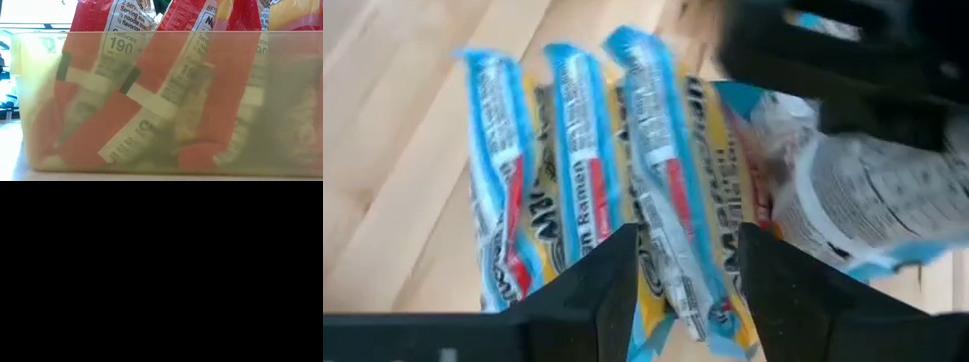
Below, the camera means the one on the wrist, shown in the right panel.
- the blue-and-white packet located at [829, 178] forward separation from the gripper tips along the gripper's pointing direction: 0.04 m
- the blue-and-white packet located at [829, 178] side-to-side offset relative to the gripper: 0.06 m to the right
